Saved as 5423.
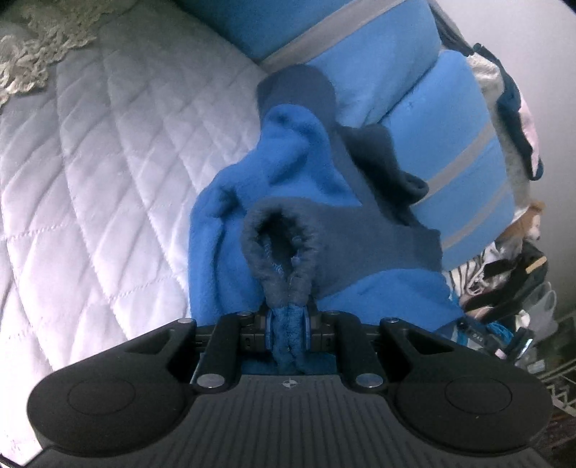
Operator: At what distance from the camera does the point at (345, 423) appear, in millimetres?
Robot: 45
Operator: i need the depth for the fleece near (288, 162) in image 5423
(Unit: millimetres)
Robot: 198
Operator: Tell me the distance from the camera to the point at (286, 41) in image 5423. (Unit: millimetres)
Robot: 288
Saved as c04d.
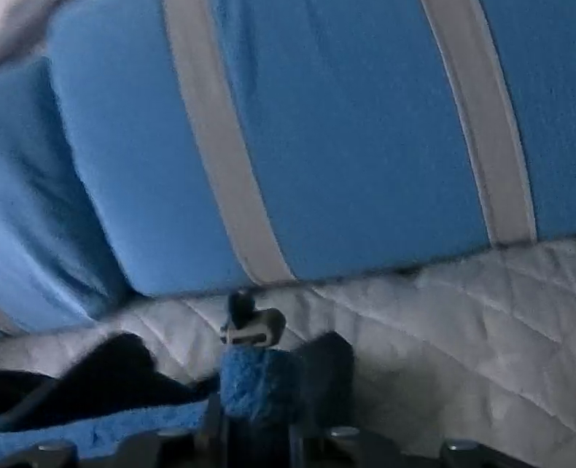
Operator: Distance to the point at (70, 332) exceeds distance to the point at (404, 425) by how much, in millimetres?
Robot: 273
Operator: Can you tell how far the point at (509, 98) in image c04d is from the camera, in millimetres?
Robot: 370
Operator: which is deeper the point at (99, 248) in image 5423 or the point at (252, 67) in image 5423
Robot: point at (252, 67) in image 5423
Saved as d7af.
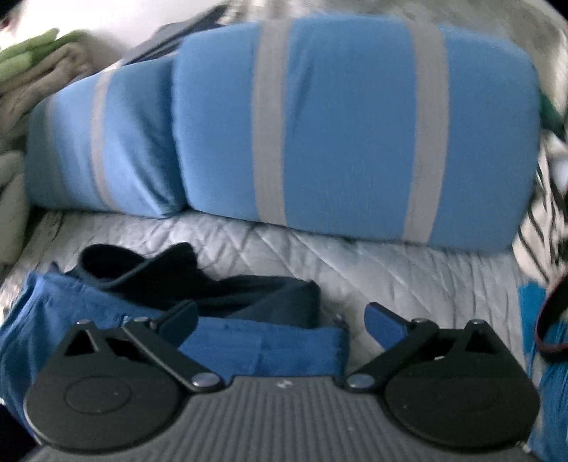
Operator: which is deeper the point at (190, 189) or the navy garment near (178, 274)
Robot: point at (190, 189)
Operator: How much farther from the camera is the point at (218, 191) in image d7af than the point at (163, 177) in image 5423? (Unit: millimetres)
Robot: 253
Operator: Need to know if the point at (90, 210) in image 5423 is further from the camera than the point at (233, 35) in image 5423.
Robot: no
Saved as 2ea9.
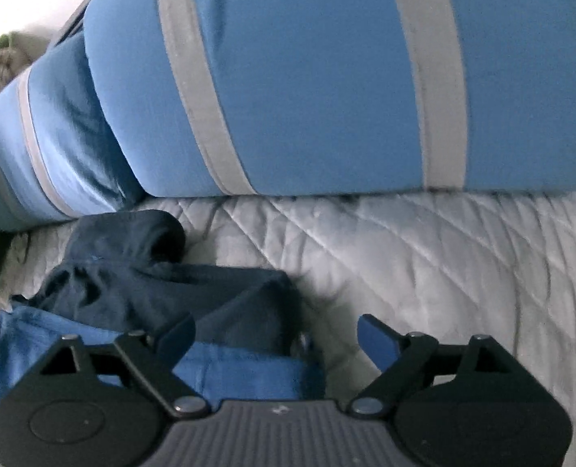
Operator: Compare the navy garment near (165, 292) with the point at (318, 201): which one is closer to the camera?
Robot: navy garment near (165, 292)
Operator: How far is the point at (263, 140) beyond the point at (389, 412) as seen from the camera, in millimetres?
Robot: 225
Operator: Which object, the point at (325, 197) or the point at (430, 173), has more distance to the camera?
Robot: point at (325, 197)
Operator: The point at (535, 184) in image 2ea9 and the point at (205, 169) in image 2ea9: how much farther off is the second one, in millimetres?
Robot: 114
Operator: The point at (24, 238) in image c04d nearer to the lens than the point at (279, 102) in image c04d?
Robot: no
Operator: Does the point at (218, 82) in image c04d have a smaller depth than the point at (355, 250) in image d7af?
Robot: no
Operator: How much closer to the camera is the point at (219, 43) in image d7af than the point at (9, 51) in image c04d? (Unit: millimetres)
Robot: 311
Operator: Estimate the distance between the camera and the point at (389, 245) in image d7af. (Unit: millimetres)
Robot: 365
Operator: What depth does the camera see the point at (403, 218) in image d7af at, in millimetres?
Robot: 334
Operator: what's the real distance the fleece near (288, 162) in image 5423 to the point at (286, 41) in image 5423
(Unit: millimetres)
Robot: 228
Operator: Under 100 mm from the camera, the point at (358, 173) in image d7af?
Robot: no
